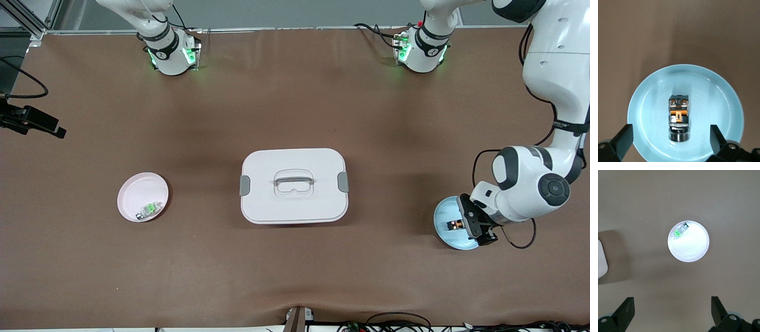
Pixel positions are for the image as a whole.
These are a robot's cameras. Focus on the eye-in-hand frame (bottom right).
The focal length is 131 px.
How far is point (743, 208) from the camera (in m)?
0.56
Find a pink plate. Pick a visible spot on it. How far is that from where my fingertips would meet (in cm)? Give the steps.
Where the fingertips would meet: at (673, 299), depth ≈ 16.4 cm
Pink plate: at (691, 245), depth ≈ 59.8 cm
Ahead = object depth - fingertip depth = 59.8 - 16.4 = 43.4 cm
Right of the fingertips ≈ 5.4 cm
Down from the fingertips ≈ -8.6 cm
Total distance = √(ahead² + right² + down²) = √(43.4² + 5.4² + (-8.6)²) = 44.6 cm
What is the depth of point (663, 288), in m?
0.64
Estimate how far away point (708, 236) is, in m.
0.59
